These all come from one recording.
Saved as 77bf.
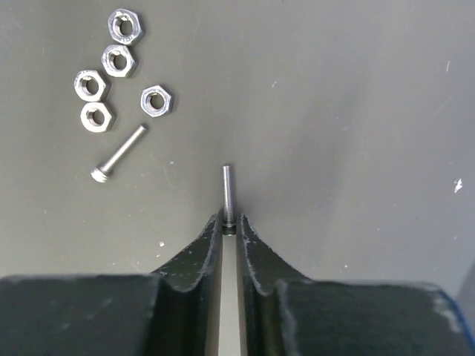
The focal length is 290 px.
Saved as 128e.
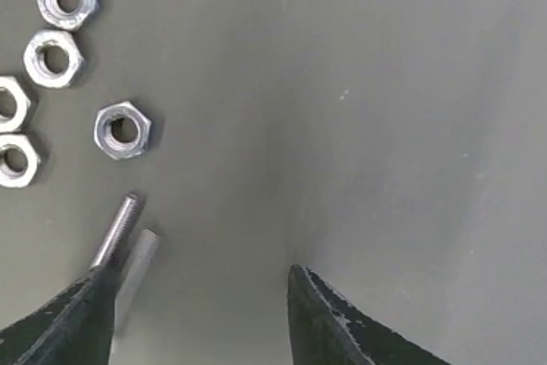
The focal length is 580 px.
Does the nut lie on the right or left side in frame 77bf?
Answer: left
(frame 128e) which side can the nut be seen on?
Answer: left
